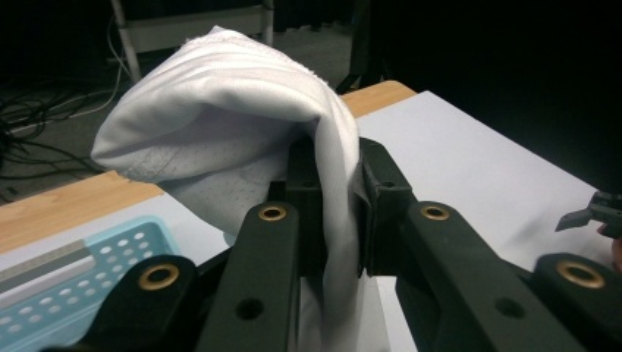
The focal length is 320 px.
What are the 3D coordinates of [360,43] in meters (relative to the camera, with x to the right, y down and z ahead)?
(0.252, -0.686, 1.638)

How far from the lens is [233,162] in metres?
0.10

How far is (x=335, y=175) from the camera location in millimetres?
82

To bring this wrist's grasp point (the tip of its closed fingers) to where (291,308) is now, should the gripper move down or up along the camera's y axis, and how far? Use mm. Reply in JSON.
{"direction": "down", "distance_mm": 19}

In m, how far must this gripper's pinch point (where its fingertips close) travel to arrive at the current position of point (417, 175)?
0.44

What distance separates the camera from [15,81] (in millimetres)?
1612

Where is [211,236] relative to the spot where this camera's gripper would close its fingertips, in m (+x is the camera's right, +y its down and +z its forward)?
(-0.133, 0.073, 0.283)

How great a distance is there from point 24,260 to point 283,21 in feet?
8.33

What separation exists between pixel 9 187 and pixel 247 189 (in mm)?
1603

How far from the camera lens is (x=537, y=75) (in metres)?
0.93

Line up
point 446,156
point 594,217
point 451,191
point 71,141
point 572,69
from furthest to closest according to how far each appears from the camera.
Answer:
point 71,141, point 572,69, point 446,156, point 451,191, point 594,217

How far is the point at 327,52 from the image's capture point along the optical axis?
237.0 cm

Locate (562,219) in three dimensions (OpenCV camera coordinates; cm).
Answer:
(31.3, 5.3, 39.3)

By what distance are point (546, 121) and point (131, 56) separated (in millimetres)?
1753

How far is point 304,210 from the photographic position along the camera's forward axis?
3.18 inches

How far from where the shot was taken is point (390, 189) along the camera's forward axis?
7.8cm

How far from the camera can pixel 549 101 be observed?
0.91 metres

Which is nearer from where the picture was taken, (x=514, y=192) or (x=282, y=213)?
(x=282, y=213)

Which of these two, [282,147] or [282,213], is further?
[282,147]

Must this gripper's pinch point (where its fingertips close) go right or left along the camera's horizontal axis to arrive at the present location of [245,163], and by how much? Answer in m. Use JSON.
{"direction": "left", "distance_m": 0.031}

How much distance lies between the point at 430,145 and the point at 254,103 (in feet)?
1.83

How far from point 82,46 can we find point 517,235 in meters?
1.99

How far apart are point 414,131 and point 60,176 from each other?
1413 mm

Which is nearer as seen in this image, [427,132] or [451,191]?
[451,191]

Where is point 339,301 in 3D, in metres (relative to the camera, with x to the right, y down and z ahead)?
(0.008, 0.035, 0.089)

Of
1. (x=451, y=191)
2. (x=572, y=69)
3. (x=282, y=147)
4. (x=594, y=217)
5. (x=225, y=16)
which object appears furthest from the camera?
(x=225, y=16)

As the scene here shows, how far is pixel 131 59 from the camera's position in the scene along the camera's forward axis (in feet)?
5.15
